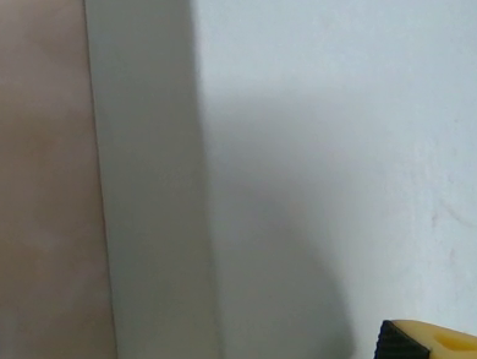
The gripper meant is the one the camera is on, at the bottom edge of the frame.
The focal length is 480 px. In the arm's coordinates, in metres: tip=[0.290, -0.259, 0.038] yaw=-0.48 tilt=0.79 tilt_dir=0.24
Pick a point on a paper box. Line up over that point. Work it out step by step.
Paper box: pixel (336, 112)
Where the gripper would land: (185, 341)
Offset right in the picture ≈ 0.026 m
Offset up in the picture ≈ 0.046 m
Picture right, in the arm's axes = (cos(yaw), sin(yaw)) = (cos(-0.48), sin(-0.48)) = (0.887, -0.462)
Picture up, in the arm's axes = (-sin(yaw), cos(yaw)) = (0.462, 0.887)
Move = offset right · picture right + offset up · picture up = 0.026 · (0.887, -0.462) + 0.046 · (0.462, 0.887) = (0.044, 0.029) m
New position = tip + move = (0.290, -0.259) + (0.044, 0.029) = (0.334, -0.230) m
Length of the move = √(0.044² + 0.029²) = 0.053 m
Already lined up (within 0.02 m)? 0.053 ≥ 0.02, so no
